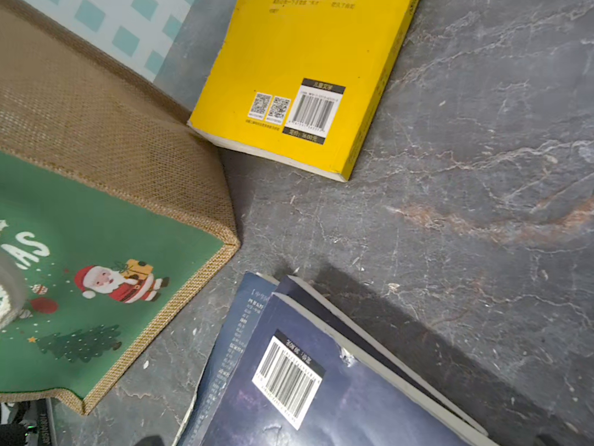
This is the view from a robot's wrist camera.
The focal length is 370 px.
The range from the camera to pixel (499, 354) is 5.7 inches.
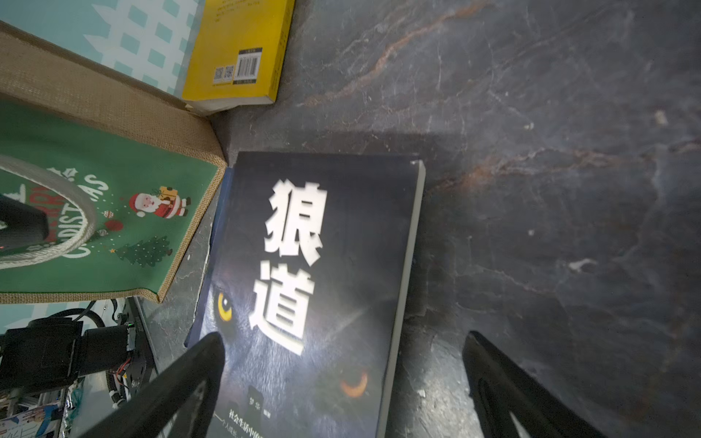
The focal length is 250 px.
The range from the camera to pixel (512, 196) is 4.7 inches.
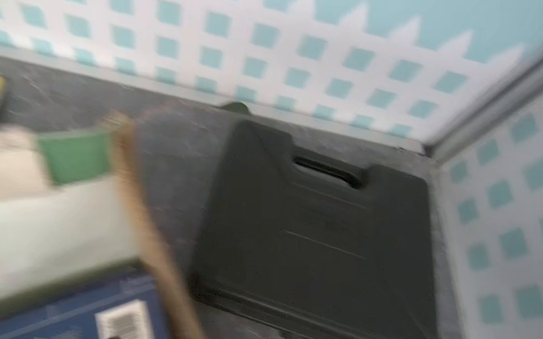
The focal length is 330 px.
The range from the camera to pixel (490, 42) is 17.1 inches.
